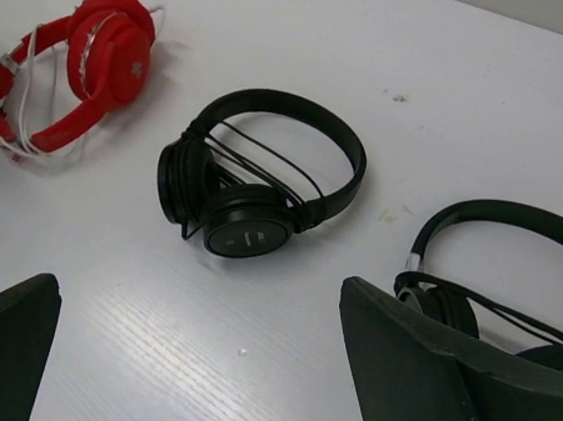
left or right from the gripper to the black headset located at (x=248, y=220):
right
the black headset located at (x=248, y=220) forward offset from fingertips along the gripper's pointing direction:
14.9 centimeters
